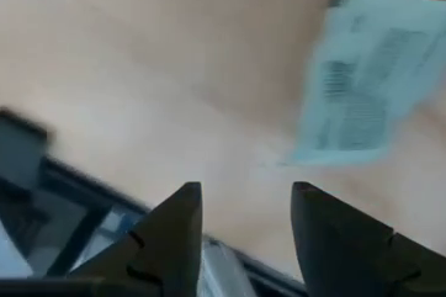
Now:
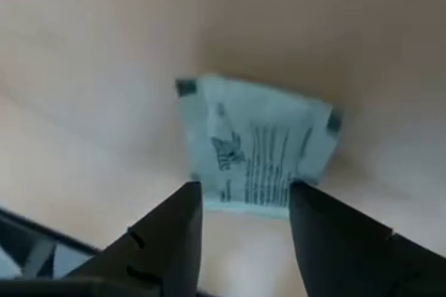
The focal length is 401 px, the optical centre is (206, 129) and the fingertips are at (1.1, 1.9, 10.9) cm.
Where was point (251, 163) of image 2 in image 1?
[358, 95]
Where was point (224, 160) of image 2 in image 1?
[333, 92]
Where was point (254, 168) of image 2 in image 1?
[357, 102]
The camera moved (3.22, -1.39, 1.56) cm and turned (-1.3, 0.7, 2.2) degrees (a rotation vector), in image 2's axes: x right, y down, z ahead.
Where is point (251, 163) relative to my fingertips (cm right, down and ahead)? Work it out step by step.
In image 1: (358, 95)
Lens distortion: small
Corrected for the turn = (358, 95) rotated by (1.3, -0.7, -2.2) degrees = (351, 80)
Disparity in x = 351 - 251 = 100 px
Pixels from centre = 351 - 206 = 145 px
Depth = (focal length * move right - pixels from centre * move ahead) / disparity = (401 * 3.22 - 145 * 1.56) / 100 = (1291.22 - 226.2) / 100 = 1065.02 / 100 = 10.7 cm
Right of the camera = (x - centre x) * depth / focal length = (251 - 206) * 10.7 / 401 = 1.2 cm
Down from the camera = (y - centre y) * depth / focal length = (163 - 129) * 10.7 / 401 = 0.9 cm
Offset = (right, down, depth) - fingertips = (1.2, 0.9, 10.7) - (1.1, 1.9, 10.9) = (0.1, -1.0, -0.2) cm
Between the fingers? maybe
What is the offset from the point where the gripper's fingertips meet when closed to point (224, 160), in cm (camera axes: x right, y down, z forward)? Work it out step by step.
In image 1: (333, 92)
Lens distortion: small
Corrected for the turn = (333, 92) rotated by (1.3, -0.7, -2.2) degrees = (326, 78)
Disparity in x = 326 - 224 = 102 px
Pixels from centre = 326 - 206 = 120 px
Depth = (focal length * move right - pixels from centre * move ahead) / disparity = (401 * 3.22 - 120 * 1.56) / 102 = (1291.22 - 187.2) / 102 = 1104.02 / 102 = 10.8 cm
Right of the camera = (x - centre x) * depth / focal length = (224 - 206) * 10.8 / 401 = 0.5 cm
Down from the camera = (y - centre y) * depth / focal length = (160 - 129) * 10.8 / 401 = 0.8 cm
Offset = (right, down, depth) - fingertips = (0.5, 0.8, 10.8) - (1.1, 1.9, 10.9) = (-0.6, -1.1, -0.1) cm
Between the fingers? yes
